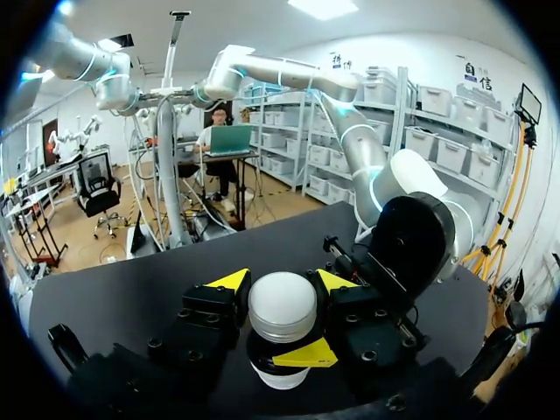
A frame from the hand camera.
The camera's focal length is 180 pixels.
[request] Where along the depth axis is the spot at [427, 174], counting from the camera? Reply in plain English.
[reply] The camera is 22.2cm from the spot at [427, 174].
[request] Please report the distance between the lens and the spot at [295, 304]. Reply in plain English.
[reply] About 9.8cm from the camera.
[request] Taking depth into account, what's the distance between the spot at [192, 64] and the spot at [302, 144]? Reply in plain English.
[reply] Roughly 395.1cm.
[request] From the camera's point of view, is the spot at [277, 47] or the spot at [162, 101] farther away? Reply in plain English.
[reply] That's the spot at [277, 47].
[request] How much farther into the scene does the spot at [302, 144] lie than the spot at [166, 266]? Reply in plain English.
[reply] About 216.2cm further away.
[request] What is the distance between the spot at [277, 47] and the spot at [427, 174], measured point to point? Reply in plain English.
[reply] I get 405.4cm.
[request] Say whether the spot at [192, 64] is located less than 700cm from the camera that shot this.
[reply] yep
